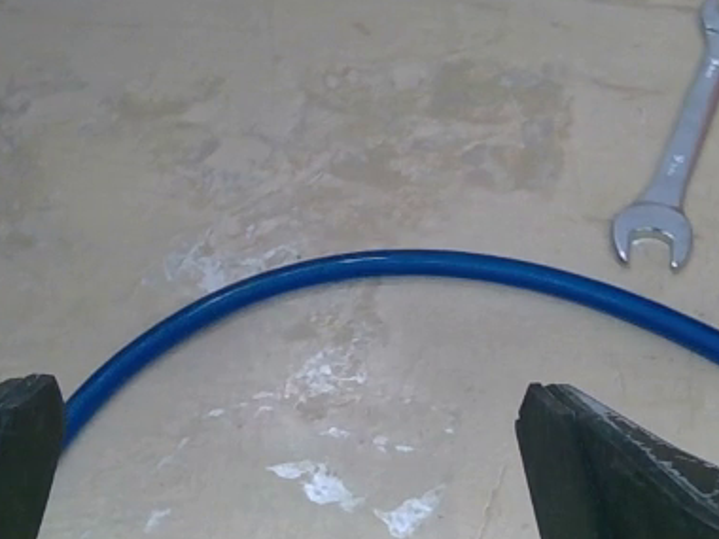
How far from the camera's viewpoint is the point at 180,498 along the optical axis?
0.347m

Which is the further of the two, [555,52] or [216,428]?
[555,52]

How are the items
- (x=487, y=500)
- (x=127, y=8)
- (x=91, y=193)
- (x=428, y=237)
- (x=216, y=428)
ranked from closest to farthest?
1. (x=487, y=500)
2. (x=216, y=428)
3. (x=428, y=237)
4. (x=91, y=193)
5. (x=127, y=8)

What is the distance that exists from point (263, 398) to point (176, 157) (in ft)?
0.478

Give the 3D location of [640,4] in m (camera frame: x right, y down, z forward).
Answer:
(0.151, -0.142, 0.440)

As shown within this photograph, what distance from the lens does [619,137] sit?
0.403m

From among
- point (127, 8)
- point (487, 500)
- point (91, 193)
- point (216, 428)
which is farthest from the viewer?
point (127, 8)

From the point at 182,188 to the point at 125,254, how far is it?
0.045m

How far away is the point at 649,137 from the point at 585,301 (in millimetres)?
98

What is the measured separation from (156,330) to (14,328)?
0.257ft

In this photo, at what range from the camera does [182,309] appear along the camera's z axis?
380 mm

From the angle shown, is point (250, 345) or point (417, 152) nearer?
point (250, 345)

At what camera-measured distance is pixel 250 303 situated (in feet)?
1.260

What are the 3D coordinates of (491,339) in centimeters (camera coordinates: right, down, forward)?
(5.8, 3.1, 36.3)

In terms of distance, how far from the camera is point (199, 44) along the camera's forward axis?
467mm

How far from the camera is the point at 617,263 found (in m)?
0.372

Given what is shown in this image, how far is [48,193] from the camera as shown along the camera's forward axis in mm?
431

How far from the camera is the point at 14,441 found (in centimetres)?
12.5

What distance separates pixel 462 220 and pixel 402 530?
0.147 metres

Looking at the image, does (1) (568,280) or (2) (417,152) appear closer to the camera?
(1) (568,280)

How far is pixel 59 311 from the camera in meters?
0.397

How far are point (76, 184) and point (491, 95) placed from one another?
0.738 ft

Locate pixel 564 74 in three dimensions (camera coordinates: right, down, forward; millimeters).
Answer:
(106, -101, 425)
